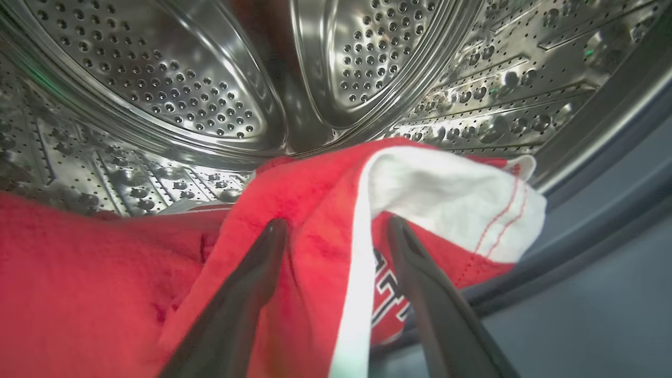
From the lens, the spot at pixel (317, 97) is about 14.0 inches away.
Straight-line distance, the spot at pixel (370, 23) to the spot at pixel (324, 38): 2.3 inches.
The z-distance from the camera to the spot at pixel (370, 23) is 12.0 inches.
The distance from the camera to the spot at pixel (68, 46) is 10.1 inches.
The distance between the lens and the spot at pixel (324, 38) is 12.2 inches.
